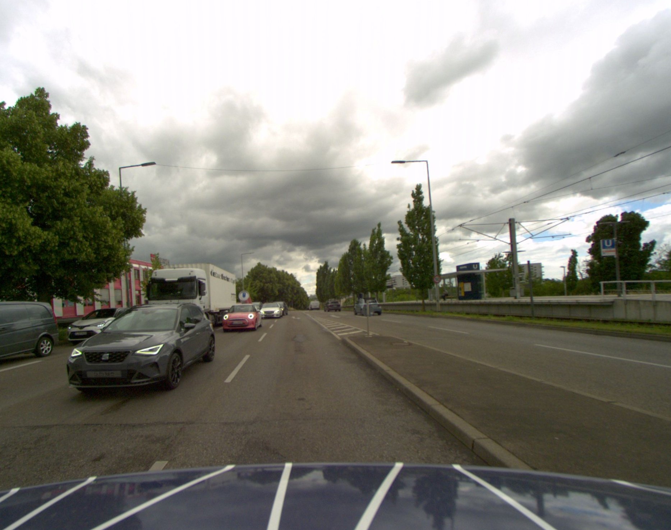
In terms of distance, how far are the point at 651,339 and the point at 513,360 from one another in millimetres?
5108

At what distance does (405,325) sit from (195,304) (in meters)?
11.0

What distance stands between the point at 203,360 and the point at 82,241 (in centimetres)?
1075

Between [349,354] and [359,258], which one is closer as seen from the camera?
[349,354]

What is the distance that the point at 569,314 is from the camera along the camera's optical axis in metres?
21.4

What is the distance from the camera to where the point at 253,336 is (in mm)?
14328

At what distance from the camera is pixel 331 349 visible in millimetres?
10328

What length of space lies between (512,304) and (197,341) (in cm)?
2369

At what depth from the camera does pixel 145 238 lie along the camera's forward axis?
17617mm

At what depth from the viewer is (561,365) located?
787 cm

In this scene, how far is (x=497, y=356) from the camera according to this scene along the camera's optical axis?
8.90m

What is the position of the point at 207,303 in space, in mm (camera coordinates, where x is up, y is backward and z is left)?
(-2006, -16160, 6688)

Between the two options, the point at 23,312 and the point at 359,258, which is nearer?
the point at 23,312

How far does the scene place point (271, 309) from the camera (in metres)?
28.1

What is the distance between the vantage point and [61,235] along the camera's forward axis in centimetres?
1268

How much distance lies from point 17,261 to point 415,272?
79.3 ft

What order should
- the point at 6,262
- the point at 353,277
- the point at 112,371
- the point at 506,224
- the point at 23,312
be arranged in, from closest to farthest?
the point at 112,371, the point at 23,312, the point at 6,262, the point at 506,224, the point at 353,277

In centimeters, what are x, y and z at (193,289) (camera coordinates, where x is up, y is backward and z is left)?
(-121, -1597, 734)

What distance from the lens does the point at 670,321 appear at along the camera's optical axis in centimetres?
1652

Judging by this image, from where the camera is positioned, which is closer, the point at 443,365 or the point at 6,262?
the point at 443,365

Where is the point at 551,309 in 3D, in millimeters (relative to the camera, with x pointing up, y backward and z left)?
(-2915, -22498, -13275)

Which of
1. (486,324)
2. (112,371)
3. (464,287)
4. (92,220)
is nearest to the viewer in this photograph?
(112,371)

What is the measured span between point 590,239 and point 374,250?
29832mm
